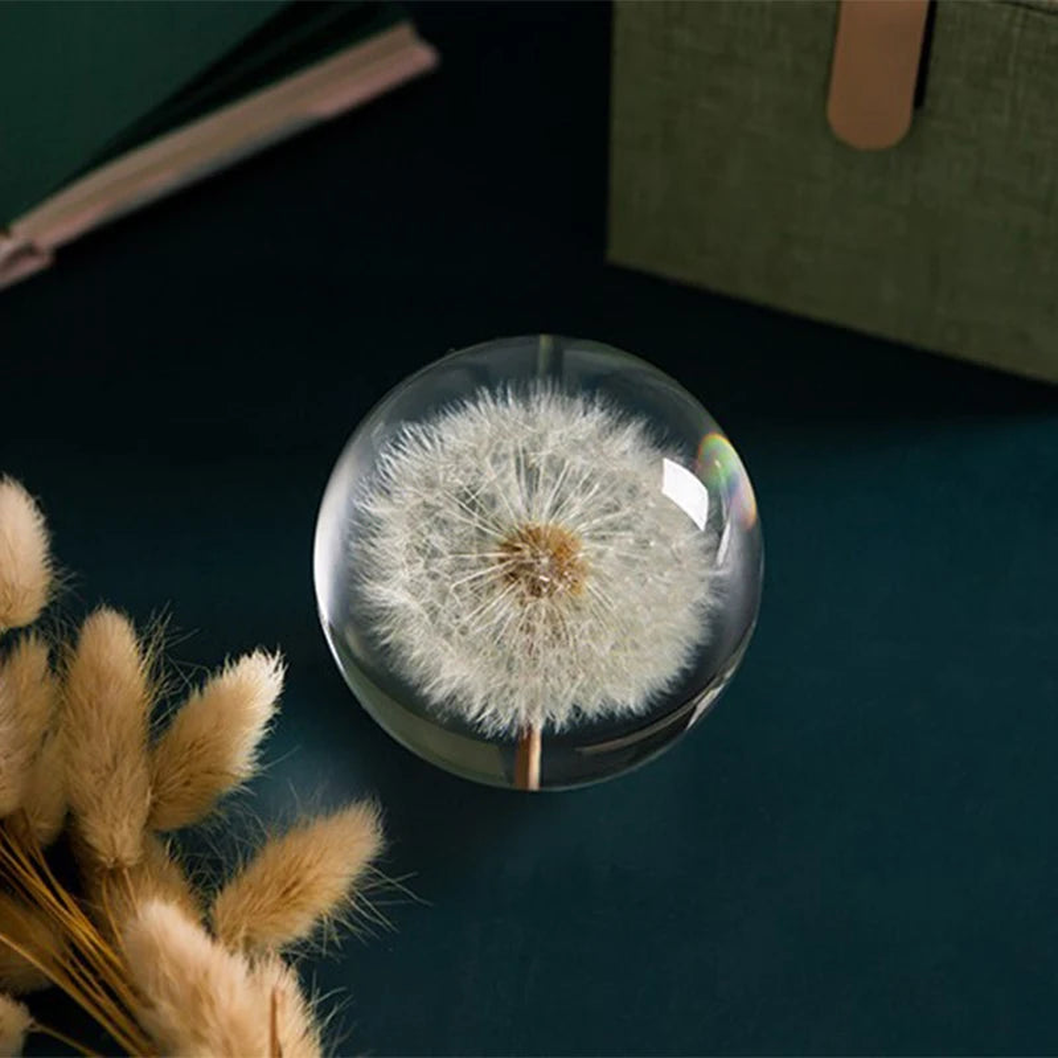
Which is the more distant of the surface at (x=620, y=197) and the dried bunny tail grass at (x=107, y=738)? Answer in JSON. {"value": "surface at (x=620, y=197)"}
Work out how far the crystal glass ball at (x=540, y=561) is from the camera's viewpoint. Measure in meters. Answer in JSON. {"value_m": 0.51}
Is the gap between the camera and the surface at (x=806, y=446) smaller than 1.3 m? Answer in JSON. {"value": true}
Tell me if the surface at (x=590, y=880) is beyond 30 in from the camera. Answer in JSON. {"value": false}
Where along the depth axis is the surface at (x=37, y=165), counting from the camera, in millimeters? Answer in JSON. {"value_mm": 614}
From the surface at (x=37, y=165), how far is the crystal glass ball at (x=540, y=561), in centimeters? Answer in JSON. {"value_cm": 16}
